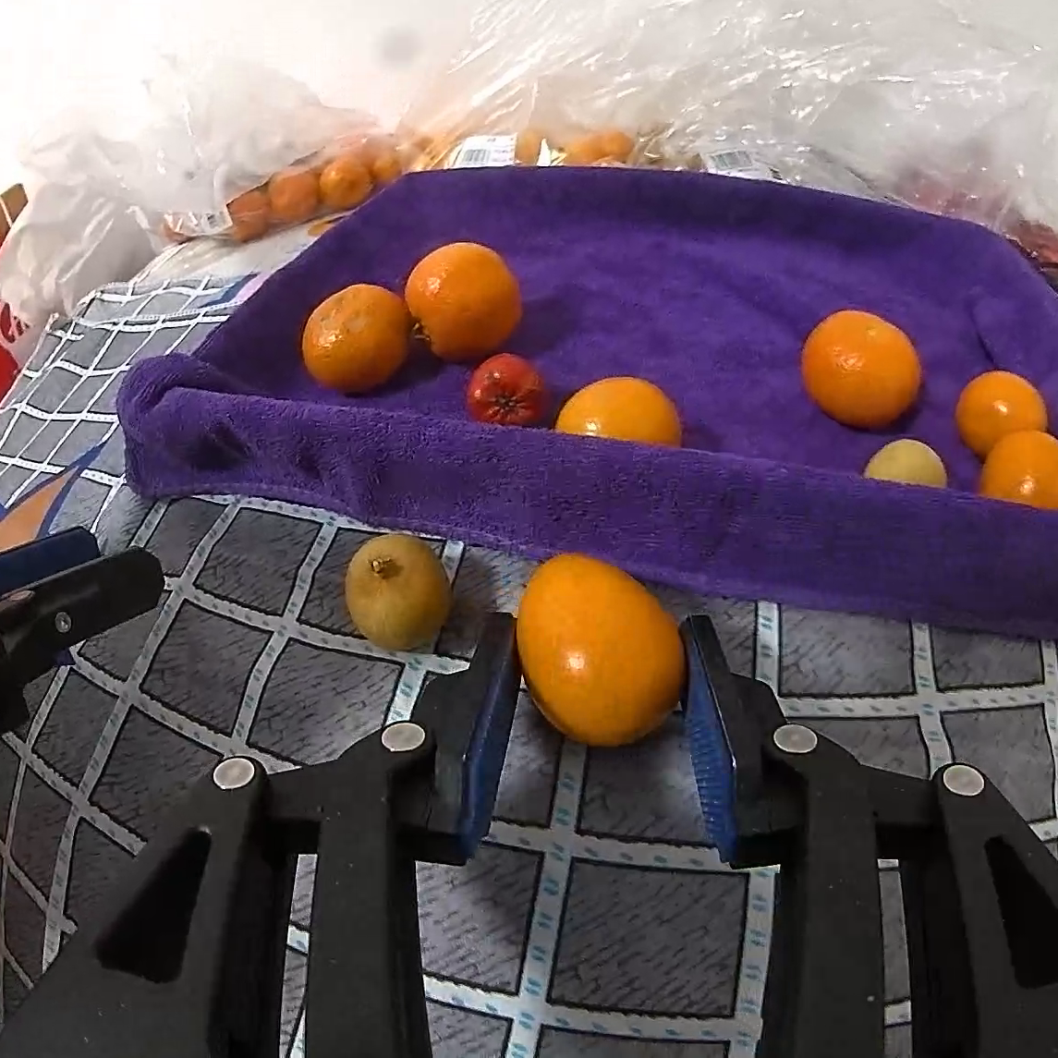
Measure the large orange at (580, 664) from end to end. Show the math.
True span ≈ 3.1 cm
Edge pixels: (538, 707), (651, 594)
Span in pixels = √((651 − 538)² + (707 − 594)²) = 160 px
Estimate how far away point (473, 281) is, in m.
0.18
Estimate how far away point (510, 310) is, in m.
0.19
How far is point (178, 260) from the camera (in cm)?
33.7
